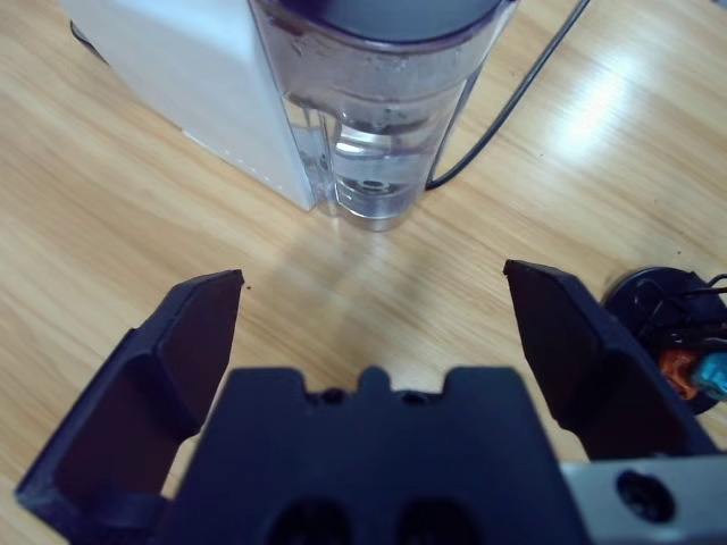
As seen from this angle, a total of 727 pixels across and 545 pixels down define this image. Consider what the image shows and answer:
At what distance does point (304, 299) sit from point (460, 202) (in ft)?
0.475

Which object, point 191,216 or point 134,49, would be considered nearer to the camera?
point 134,49

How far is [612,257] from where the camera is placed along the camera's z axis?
266mm

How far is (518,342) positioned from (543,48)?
0.265m

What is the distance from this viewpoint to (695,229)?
27.3cm

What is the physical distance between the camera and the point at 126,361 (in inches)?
2.67

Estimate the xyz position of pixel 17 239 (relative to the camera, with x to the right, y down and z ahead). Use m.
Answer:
(-0.276, -0.038, 0.253)

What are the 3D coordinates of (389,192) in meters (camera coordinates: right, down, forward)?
(0.010, -0.057, 0.202)

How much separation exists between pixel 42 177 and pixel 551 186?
41.2 centimetres

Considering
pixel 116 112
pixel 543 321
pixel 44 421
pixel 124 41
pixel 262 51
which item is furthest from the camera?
pixel 116 112

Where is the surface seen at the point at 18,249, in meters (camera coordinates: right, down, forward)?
(-0.273, -0.030, 0.252)

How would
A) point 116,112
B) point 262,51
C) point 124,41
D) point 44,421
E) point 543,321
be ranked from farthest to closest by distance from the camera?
point 116,112 → point 44,421 → point 124,41 → point 262,51 → point 543,321

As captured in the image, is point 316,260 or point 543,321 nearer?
point 543,321

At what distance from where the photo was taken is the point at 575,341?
0.081 metres

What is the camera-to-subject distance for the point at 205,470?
0.144ft

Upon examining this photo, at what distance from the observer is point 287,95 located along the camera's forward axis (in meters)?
0.139

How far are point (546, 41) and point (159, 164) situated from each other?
353 millimetres

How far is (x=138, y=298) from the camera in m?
0.249

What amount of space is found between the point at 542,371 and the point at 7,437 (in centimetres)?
34.4

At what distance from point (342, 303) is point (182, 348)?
0.569 feet

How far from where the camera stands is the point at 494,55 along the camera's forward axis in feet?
0.976

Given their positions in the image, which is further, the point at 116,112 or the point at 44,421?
the point at 116,112

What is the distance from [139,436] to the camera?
0.232 feet
